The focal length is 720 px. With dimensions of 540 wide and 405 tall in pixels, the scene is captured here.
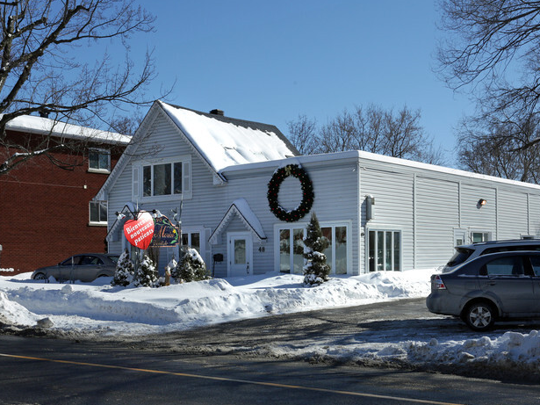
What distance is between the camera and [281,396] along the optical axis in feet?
29.2

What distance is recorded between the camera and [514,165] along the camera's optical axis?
57044 millimetres

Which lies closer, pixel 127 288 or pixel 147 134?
pixel 127 288

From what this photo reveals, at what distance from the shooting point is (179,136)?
33.6m

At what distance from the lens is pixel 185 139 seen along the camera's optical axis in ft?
109

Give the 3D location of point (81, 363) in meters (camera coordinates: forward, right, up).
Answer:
(11.99, -3.14, -2.67)

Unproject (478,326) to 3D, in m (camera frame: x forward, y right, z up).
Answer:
(14.75, 4.33, -2.56)

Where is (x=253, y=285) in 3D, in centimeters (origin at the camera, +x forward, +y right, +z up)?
(2527, -59, -291)

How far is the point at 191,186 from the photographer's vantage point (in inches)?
1297

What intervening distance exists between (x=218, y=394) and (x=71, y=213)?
35.1m

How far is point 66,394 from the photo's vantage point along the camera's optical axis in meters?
9.22

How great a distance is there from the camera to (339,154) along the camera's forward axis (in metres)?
27.6

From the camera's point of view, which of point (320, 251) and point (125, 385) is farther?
point (320, 251)

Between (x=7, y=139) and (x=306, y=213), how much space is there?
59.0ft

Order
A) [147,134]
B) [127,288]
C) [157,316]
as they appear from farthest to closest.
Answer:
[147,134] > [127,288] > [157,316]

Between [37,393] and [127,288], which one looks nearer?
[37,393]

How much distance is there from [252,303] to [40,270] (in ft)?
49.4

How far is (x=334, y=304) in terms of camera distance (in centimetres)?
2228

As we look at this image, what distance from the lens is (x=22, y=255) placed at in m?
39.7

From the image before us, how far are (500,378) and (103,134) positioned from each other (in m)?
34.9

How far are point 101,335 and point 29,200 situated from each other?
2552 cm

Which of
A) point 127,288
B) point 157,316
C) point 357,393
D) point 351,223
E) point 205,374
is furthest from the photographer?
point 351,223

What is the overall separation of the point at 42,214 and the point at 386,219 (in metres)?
21.3
